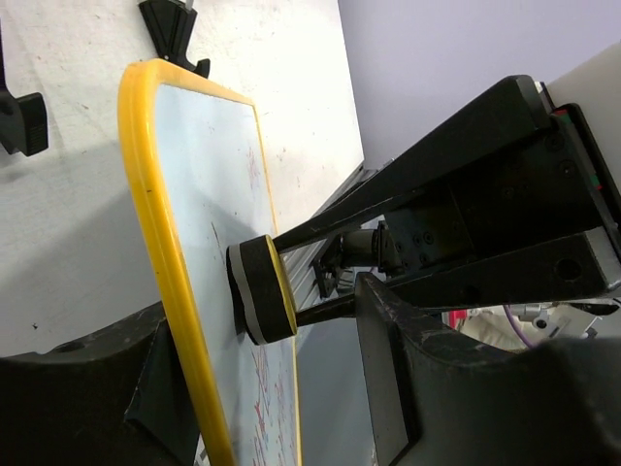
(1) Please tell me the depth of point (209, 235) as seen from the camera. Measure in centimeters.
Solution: Around 12.0 centimeters
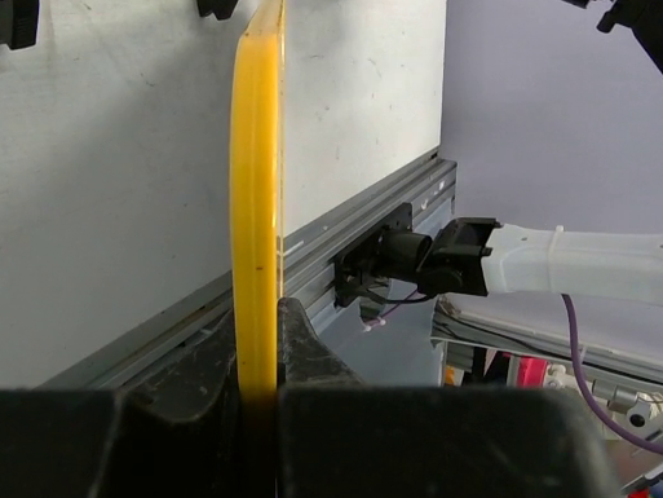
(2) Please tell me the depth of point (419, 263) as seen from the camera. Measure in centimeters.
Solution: Around 60.5 centimeters
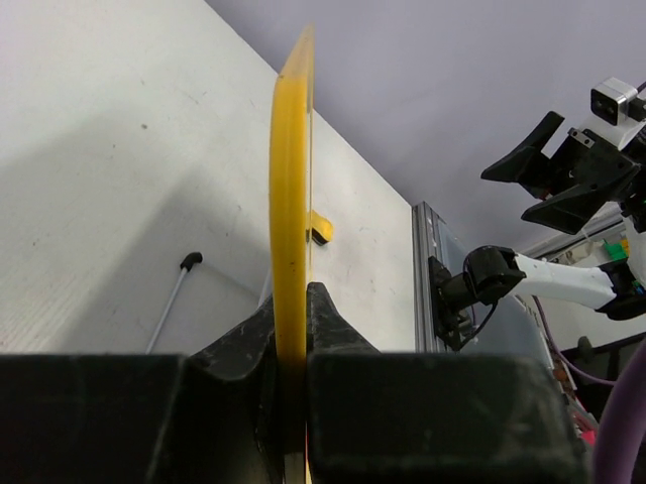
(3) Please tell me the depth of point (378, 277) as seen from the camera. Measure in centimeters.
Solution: Around 64.0 centimeters
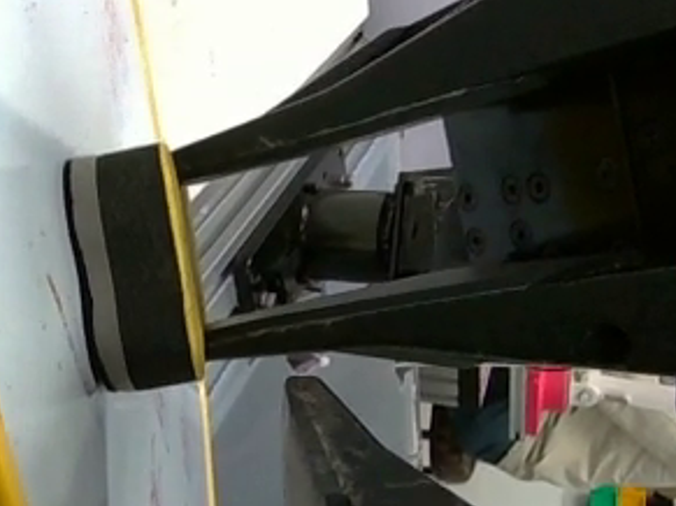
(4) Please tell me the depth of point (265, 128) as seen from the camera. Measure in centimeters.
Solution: Around 16.3 centimeters
